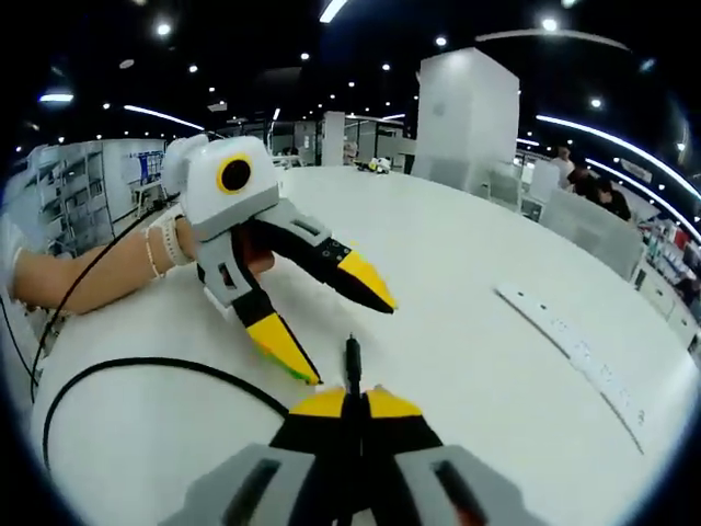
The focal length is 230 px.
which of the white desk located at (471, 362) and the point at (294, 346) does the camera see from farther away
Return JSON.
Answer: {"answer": "white desk located at (471, 362)"}
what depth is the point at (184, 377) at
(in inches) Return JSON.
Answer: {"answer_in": 4.8}
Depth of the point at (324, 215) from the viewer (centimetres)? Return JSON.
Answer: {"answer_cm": 44.0}
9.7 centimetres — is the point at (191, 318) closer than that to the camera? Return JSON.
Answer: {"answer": false}
